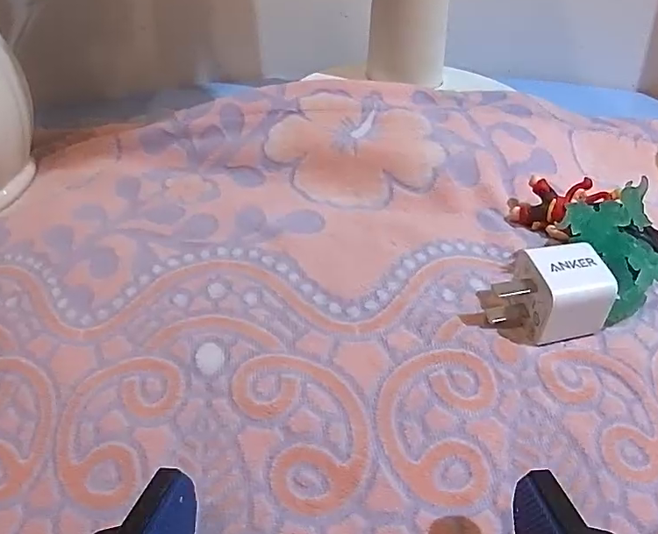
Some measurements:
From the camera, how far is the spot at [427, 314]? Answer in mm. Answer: That's 187 mm.
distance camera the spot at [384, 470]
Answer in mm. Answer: 139 mm.
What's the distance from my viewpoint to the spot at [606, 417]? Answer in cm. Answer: I'd estimate 15.0 cm.
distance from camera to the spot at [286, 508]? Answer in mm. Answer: 131 mm or so.
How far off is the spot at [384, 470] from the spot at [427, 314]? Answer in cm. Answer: Around 6.5 cm, point to point.
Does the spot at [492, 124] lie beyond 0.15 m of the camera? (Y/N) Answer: Y.
